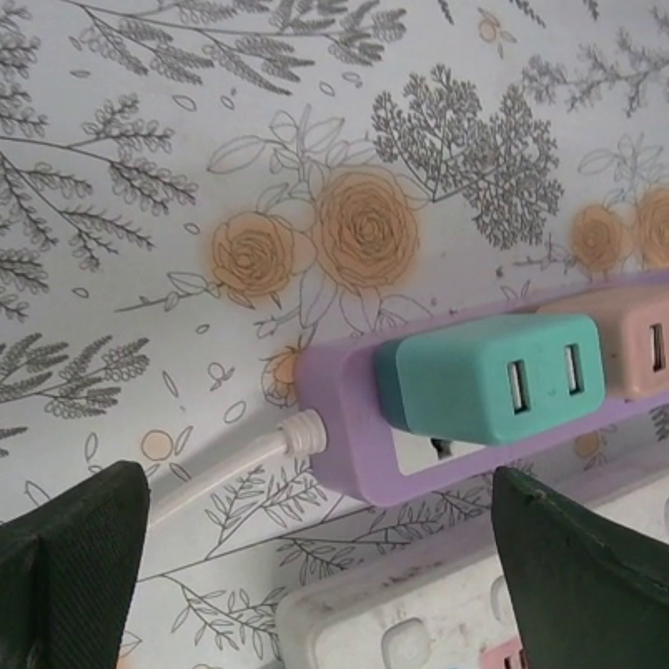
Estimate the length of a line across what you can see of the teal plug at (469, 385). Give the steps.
Actual size ≈ 5.8 cm
Opposite edges: (382, 403), (601, 360)
Apparent size = sqrt((601 - 382)^2 + (403 - 360)^2) = 223 px
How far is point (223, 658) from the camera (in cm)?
20.6
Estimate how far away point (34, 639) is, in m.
0.09
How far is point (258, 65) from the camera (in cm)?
20.1
